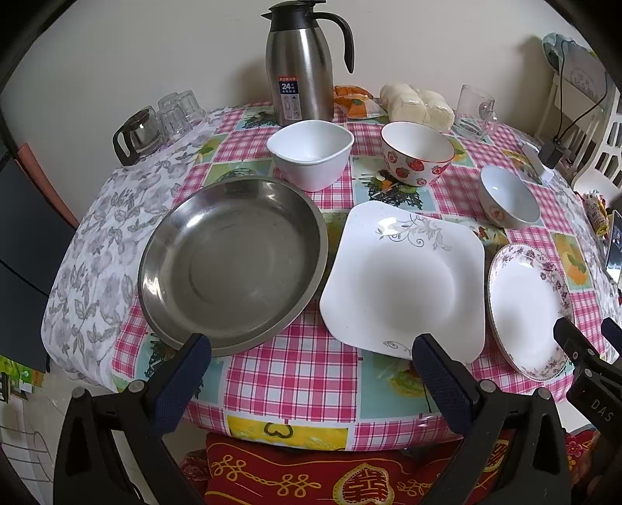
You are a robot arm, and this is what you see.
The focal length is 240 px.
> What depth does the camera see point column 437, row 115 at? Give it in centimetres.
~35.9 centimetres
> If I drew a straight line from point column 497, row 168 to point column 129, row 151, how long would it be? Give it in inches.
~31.0 inches
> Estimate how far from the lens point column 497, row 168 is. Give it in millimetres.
~264 millimetres
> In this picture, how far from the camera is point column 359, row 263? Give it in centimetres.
~24.9 centimetres
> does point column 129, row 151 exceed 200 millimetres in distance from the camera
Yes
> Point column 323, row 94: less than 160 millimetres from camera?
No
